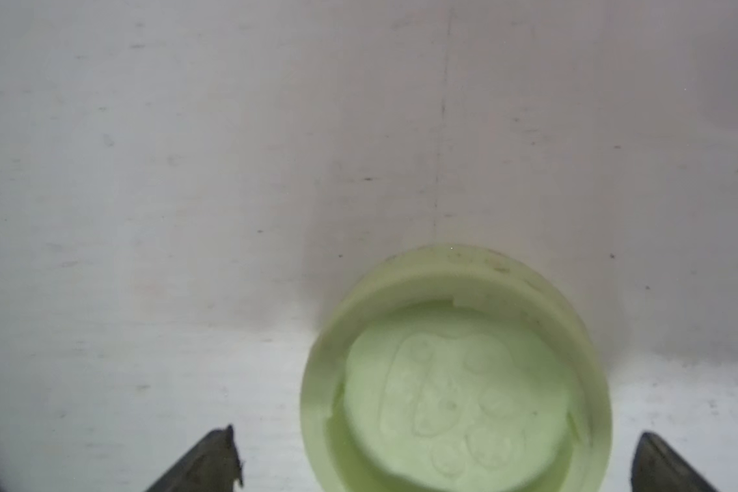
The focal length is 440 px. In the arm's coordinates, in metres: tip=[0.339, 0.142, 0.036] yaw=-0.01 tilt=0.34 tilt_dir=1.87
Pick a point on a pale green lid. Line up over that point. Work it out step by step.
Pale green lid: pixel (457, 409)
Spot straight below the gripper: (443, 396)
Offset right in the image ≈ 0.004 m
Offset up in the image ≈ -0.003 m
Image right, in the arm's axes = (cos(yaw), sin(yaw)) = (cos(-0.01), sin(-0.01)) = (1.000, -0.010)
Image up, in the arm's axes = (-sin(yaw), cos(yaw)) = (0.010, 1.000)
Move = offset right × image right + offset up × image up = 0.004 × (1.000, -0.010) + (-0.003) × (0.010, 1.000) = (0.004, -0.003) m
Goal = tip + move = (0.339, 0.142) + (0.004, -0.003) = (0.343, 0.139) m
Length of the move = √(0.004² + (-0.003)²) = 0.005 m
Lined up before the move (within 0.02 m)? 0.005 < 0.02, so yes
